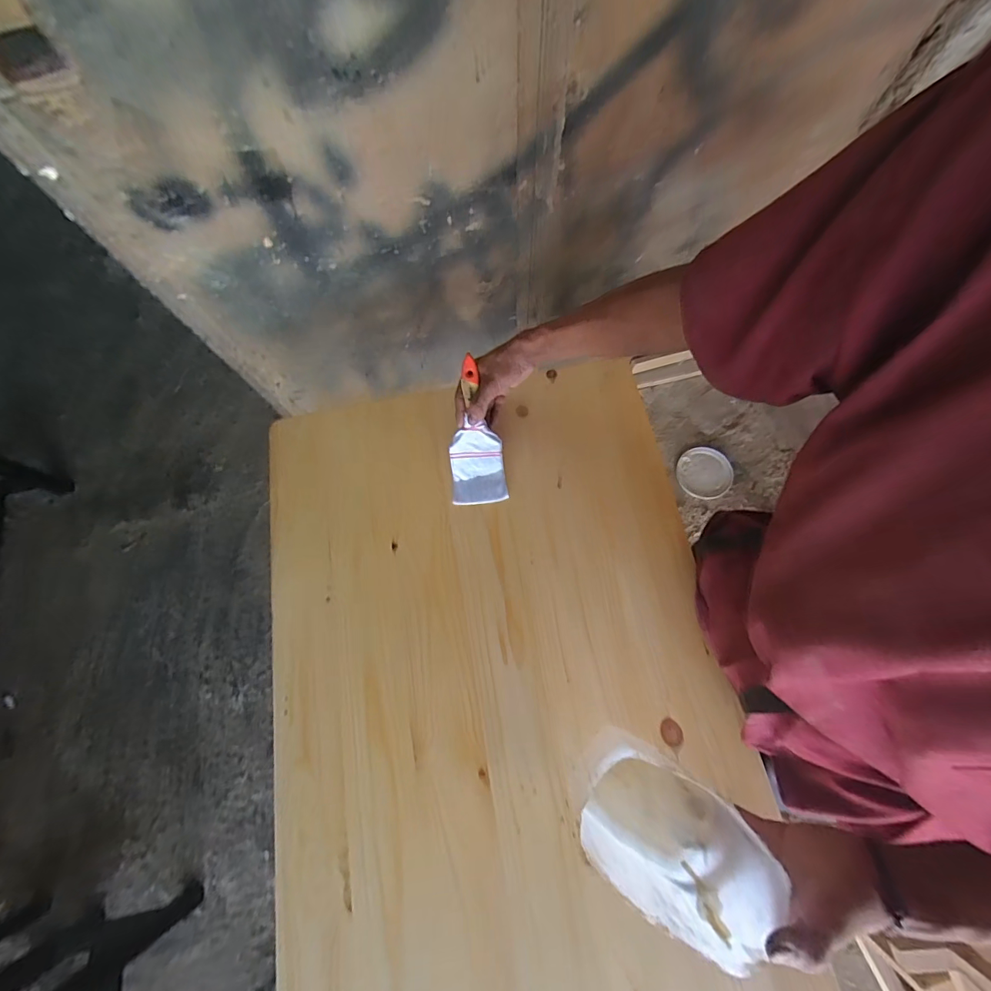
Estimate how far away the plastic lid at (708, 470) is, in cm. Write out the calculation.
Edge pixels: (675, 473), (734, 473)
True span parallel to the image plane ≈ 19.6 cm
Span in pixels = 734 − 675 = 59 px
Focal length ≈ 430 px
Distance = focal length × true span / span in pixels = 430 × 19.6 / 59 = 142.8 cm
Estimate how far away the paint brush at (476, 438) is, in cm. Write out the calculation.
Edge pixels: (467, 354), (488, 504)
True span parallel to the image plane ≈ 21.8 cm
Span in pixels = √((488 − 467)² + (504 − 354)²) = 151 px
Distance = focal length × true span / span in pixels = 430 × 21.8 / 151 = 62.1 cm
